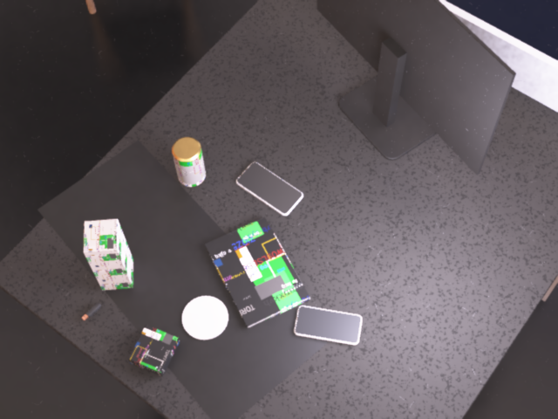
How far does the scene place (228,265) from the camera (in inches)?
76.93

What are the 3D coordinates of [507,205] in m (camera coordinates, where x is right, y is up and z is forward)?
(0.532, 0.009, 2.032)

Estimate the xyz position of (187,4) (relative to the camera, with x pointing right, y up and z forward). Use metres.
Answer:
(-0.369, 0.821, 3.507)

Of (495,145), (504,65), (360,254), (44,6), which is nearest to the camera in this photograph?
(504,65)

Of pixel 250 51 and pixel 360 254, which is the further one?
pixel 250 51

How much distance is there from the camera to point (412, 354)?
1866mm

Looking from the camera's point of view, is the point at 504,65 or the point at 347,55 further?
the point at 347,55

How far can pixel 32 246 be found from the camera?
200.1 cm

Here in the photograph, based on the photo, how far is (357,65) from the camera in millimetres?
2229

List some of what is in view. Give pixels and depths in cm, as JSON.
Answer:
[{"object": "can", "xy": [188, 161], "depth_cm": 196.6}]

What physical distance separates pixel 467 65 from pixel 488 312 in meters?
0.548

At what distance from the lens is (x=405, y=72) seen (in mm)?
1950

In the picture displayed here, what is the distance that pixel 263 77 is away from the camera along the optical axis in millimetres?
2216

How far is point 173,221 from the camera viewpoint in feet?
6.645

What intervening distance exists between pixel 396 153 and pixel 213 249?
1.636ft

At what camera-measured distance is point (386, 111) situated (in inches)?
81.76

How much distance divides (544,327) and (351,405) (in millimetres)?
1248

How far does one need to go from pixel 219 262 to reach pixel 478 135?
62.8 cm
